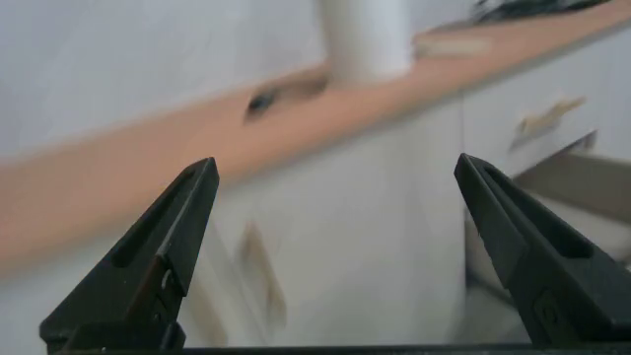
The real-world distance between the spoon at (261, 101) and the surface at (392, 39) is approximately 0.22 m.
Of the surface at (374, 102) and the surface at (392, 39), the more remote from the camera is the surface at (392, 39).
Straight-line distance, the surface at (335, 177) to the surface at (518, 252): 0.33 m.
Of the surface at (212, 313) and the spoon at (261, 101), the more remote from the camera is the spoon at (261, 101).
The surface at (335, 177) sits 0.42 m from the camera.
